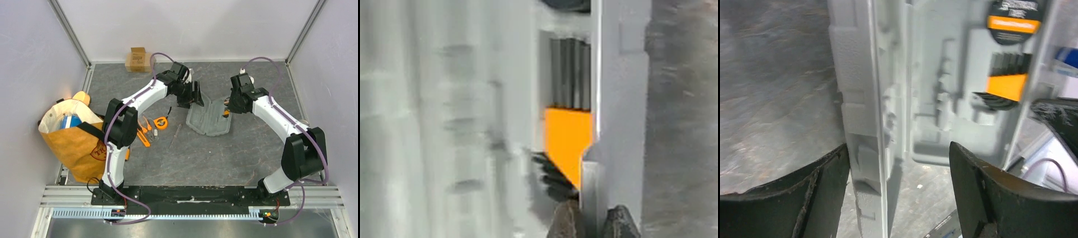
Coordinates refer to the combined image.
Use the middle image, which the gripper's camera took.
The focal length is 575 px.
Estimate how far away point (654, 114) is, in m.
0.247
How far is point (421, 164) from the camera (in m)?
0.257
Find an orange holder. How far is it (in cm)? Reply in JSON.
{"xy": [563, 137], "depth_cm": 17.9}
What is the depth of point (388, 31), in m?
0.238
